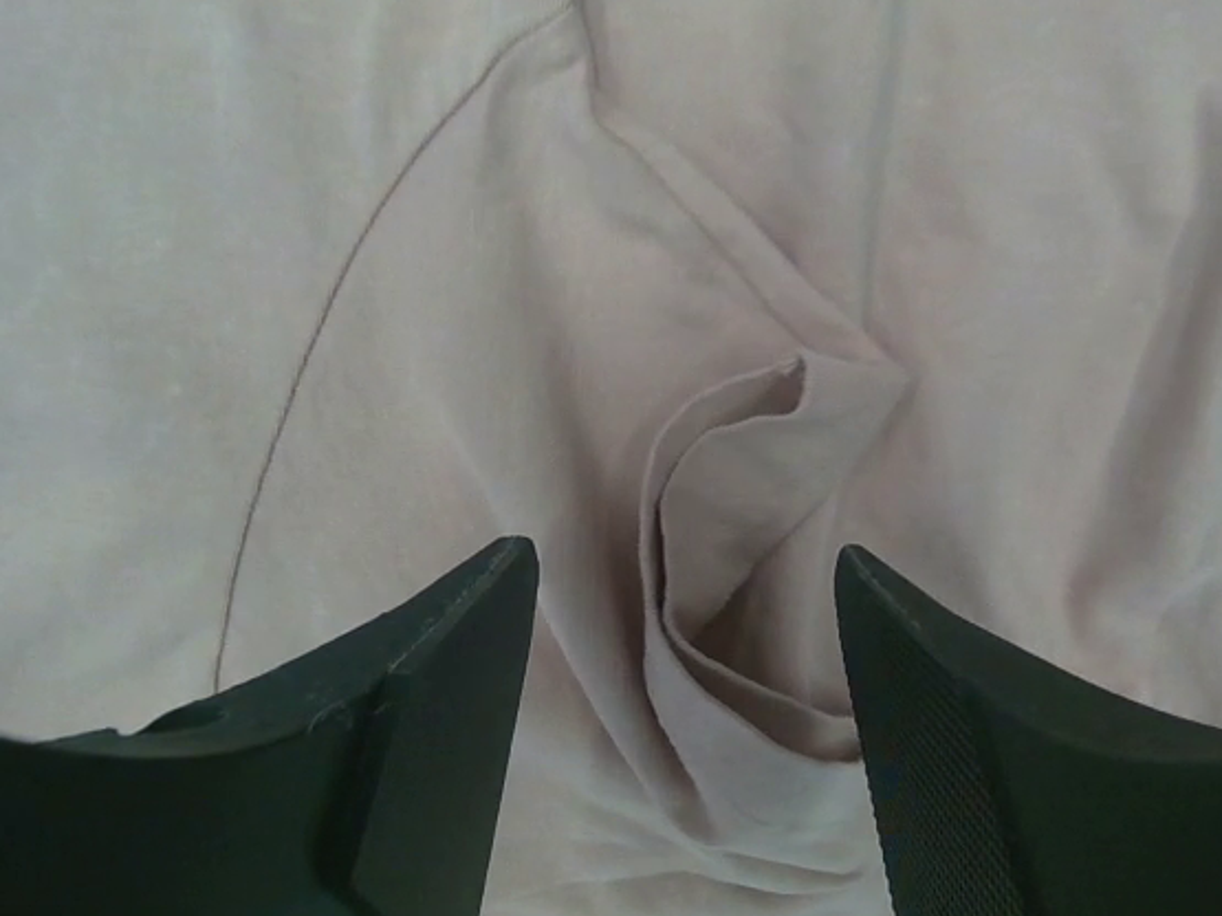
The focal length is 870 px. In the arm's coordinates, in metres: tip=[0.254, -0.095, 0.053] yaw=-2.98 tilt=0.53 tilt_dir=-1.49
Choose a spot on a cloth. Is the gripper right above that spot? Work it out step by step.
Cloth: at (692, 254)
Spot straight below the gripper: (674, 499)
Error right in the image ≈ 0.004 m
Error up in the image ≈ 0.048 m
Image right, in the arm's axes = (cos(yaw), sin(yaw)) = (cos(-2.98), sin(-2.98)) = (-0.987, -0.161)
Image up, in the arm's axes = (-sin(yaw), cos(yaw)) = (0.161, -0.987)
Move = error right × image right + error up × image up = 0.004 × (-0.987, -0.161) + 0.048 × (0.161, -0.987) = (0.004, -0.048) m
Goal = tip + move = (0.254, -0.095) + (0.004, -0.048) = (0.258, -0.143) m
Distance to move = √(0.004² + (-0.048)²) = 0.048 m
Lined up (within 0.02 m)? 0.048 ≥ 0.02, so no
